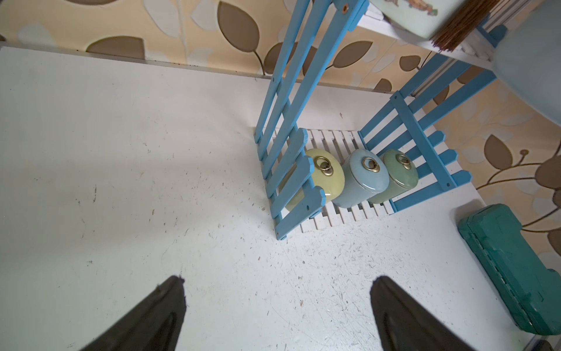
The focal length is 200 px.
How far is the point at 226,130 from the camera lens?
1.287 feet

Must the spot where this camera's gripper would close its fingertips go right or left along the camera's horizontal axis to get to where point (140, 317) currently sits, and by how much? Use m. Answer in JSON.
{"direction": "left", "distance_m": 0.048}

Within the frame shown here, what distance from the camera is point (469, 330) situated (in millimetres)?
386

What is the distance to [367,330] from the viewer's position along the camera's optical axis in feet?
1.041

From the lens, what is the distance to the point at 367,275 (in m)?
0.359

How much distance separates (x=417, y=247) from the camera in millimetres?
434

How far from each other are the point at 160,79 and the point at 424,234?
0.660m

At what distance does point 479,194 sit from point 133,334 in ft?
2.925

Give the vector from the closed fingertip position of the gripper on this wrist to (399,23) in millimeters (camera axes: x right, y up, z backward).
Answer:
(101, 170, -70)

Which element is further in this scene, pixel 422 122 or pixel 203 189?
pixel 422 122

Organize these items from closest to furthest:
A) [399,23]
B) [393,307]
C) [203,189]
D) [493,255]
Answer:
[393,307]
[399,23]
[203,189]
[493,255]

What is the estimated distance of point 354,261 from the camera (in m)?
0.363

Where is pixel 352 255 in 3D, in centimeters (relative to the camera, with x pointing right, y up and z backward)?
(13.6, -14.2, -36.8)

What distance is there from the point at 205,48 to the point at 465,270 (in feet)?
2.508

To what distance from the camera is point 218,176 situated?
344 millimetres

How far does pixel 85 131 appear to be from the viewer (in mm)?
300

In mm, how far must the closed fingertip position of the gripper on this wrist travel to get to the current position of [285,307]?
236

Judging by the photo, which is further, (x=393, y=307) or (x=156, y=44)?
(x=156, y=44)

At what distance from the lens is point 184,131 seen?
1.178 ft

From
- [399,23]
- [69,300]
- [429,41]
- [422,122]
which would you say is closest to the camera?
[399,23]

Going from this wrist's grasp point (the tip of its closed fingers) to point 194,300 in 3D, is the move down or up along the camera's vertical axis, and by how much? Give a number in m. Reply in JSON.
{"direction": "down", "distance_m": 0.105}

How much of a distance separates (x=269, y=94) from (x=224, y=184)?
161 millimetres

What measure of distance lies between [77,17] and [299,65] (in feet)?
1.341

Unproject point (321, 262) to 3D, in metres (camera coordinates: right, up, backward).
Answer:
(0.072, -0.143, -0.340)

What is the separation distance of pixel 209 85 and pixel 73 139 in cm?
24.6

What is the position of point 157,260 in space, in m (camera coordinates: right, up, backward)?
(-0.164, -0.108, -0.261)

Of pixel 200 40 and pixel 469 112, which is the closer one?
pixel 200 40
